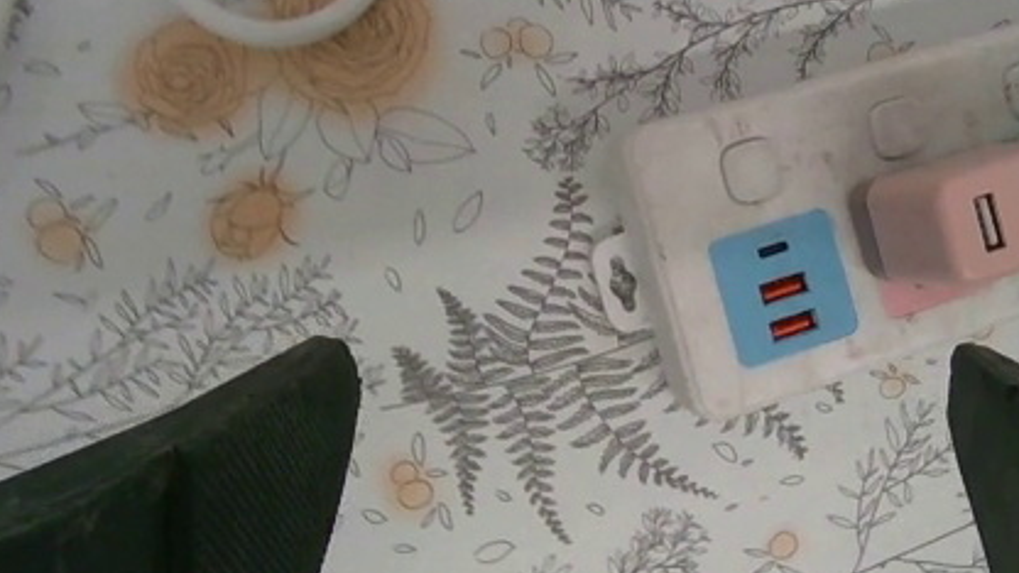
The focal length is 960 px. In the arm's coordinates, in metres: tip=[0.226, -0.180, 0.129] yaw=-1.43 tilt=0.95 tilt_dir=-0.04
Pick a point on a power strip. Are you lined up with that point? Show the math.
Power strip: at (944, 104)
Spot straight below the gripper: (550, 330)
Offset right in the picture ≈ 0.100 m
Offset up in the picture ≈ 0.060 m
Picture right, in the arm's axes = (cos(yaw), sin(yaw)) = (cos(-1.43), sin(-1.43)) = (0.140, -0.990)
Picture up, in the arm's axes = (-sin(yaw), cos(yaw)) = (0.990, 0.140)
Move = offset right × picture right + offset up × picture up = 0.100 × (0.140, -0.990) + 0.060 × (0.990, 0.140) = (0.073, -0.091) m
Goal = tip + move = (0.226, -0.180) + (0.073, -0.091) = (0.299, -0.271) m
Length of the move = √(0.073² + (-0.091)²) = 0.117 m
Lined up (within 0.02 m)? 0.117 ≥ 0.02, so no
